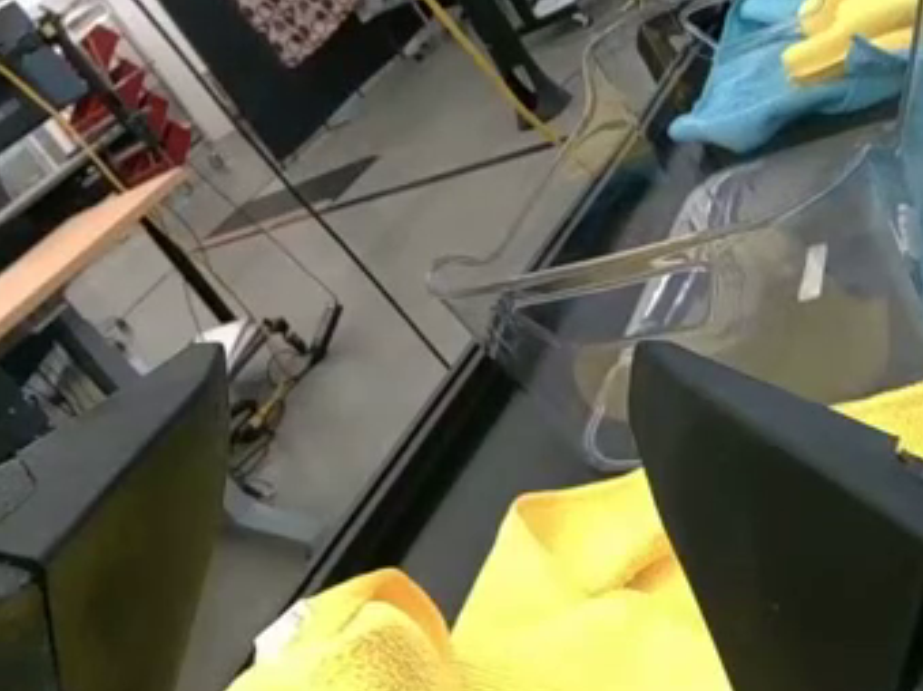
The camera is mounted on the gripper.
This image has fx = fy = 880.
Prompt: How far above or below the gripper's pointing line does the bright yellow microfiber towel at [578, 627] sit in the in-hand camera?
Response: Down 0.141 m.

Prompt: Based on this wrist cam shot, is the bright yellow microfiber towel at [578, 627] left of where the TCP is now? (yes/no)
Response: No.

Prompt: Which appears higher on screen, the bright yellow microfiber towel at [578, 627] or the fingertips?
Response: The fingertips.

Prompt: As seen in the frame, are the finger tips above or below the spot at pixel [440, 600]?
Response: Above.

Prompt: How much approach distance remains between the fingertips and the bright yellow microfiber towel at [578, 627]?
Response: 0.104 m.

